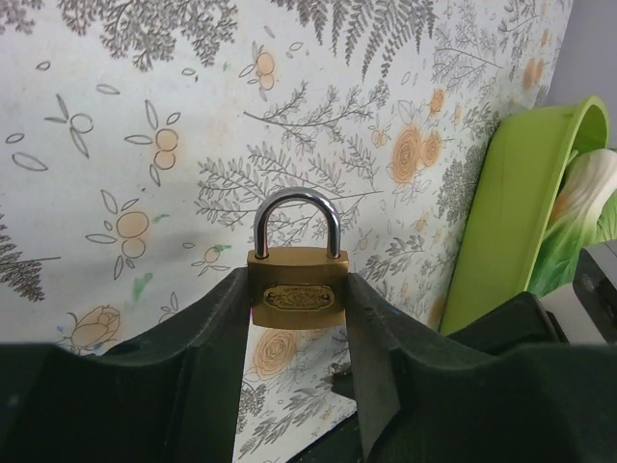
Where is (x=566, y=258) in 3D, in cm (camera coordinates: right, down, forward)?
(27.5, 2.4, 38.8)

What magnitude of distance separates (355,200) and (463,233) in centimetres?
22.8

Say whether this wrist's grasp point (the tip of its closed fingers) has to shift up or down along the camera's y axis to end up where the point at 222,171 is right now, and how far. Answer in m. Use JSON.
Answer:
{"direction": "up", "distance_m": 0.047}

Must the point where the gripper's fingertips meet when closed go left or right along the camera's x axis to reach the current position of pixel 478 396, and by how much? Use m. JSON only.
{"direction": "right", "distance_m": 0.016}

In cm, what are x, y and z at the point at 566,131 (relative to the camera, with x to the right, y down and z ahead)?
(24.3, -9.5, 34.3)

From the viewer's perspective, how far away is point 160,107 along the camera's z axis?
5.76 inches

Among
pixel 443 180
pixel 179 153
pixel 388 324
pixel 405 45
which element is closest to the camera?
pixel 388 324

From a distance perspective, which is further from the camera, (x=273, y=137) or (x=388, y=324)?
(x=273, y=137)

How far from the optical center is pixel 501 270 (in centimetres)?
38.3

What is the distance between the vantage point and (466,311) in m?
0.421

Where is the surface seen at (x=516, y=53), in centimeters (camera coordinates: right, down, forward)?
(23.1, -19.5, 40.1)

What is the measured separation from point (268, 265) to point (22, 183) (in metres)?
0.084

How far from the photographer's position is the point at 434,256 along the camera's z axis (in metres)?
0.385

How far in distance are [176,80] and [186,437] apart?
13.5 centimetres

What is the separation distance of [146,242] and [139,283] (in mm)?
18

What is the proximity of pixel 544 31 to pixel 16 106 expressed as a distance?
543 mm

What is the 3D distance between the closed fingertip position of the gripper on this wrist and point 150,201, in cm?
6.8

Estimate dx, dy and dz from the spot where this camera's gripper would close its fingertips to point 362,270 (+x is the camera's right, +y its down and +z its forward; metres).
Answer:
(0.048, 0.009, 0.140)

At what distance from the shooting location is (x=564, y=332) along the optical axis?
211 millimetres

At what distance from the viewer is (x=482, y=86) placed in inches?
14.20

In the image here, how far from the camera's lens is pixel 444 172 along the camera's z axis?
1.149ft

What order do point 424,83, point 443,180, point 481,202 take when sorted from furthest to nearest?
point 481,202, point 443,180, point 424,83

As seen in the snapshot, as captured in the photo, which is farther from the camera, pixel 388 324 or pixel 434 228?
pixel 434 228

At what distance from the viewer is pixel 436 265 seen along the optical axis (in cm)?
39.6

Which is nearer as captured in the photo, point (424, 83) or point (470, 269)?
point (424, 83)

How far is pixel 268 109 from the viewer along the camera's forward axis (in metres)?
0.184

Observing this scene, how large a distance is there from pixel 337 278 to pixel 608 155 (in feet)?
1.474
